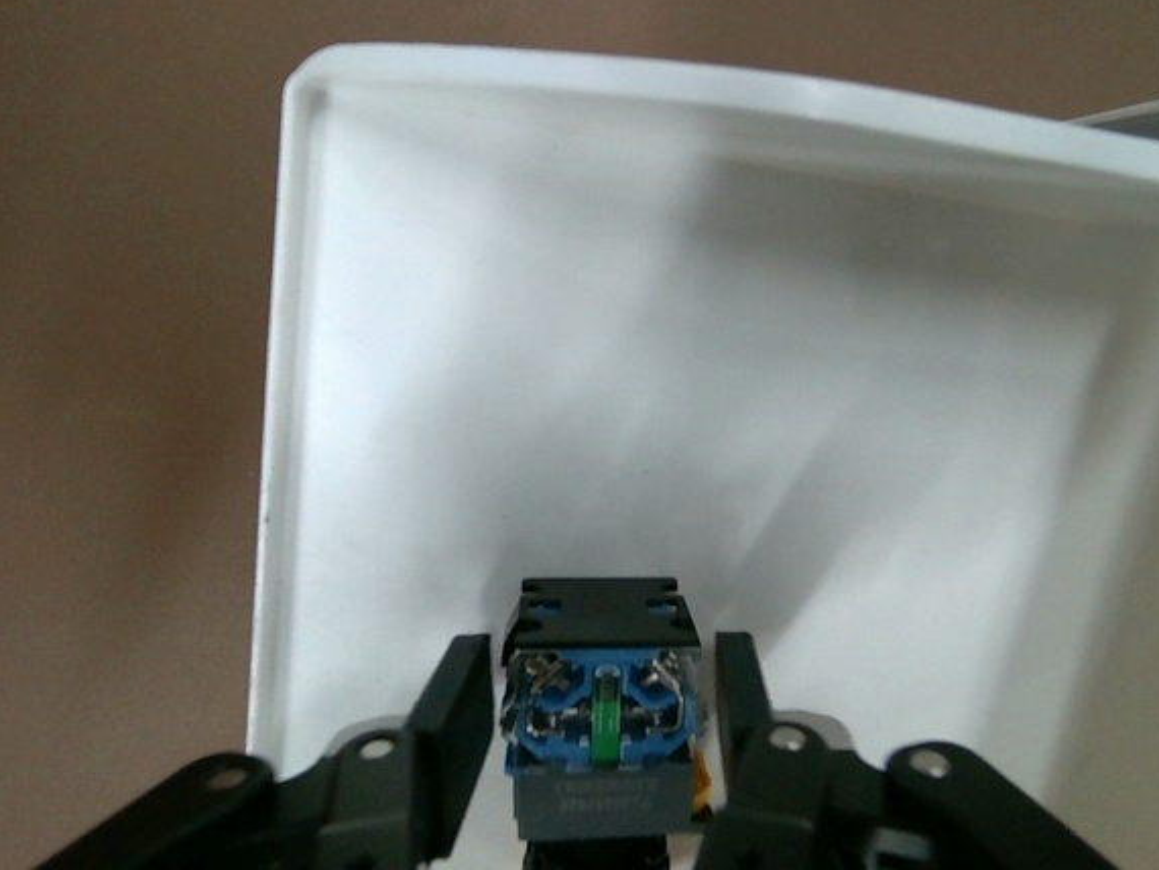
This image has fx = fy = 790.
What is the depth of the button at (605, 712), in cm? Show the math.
Actual size ~ 1.6 cm
Edge pixels: (605, 671), (605, 767)
Size in pixels = 767 - 671 = 96 px
Depth = focal length * actual size / size in pixels = 790 * 1.6 / 96 = 13.2 cm
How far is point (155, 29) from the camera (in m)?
0.32
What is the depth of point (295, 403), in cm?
14.4
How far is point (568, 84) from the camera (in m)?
0.10
